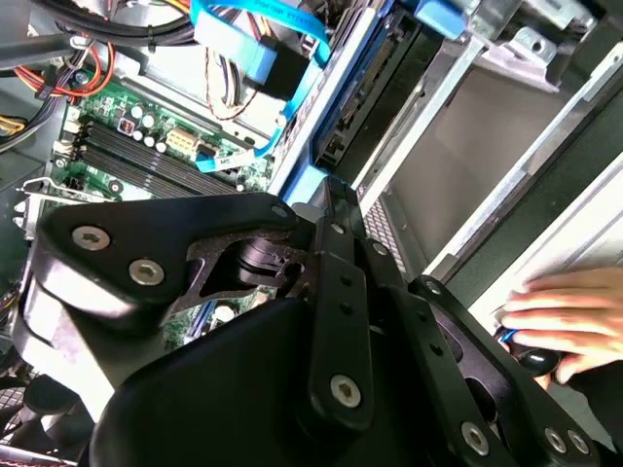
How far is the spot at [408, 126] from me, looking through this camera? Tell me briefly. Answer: Maybe 156 mm.
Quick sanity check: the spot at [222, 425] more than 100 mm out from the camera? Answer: No.
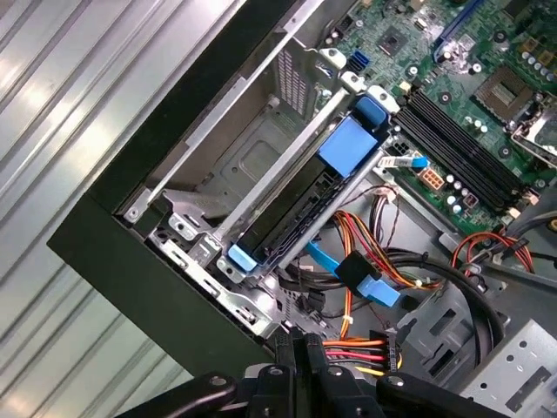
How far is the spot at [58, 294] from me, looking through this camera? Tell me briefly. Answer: Maybe 359 mm.
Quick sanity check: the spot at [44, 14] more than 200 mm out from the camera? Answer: Yes.
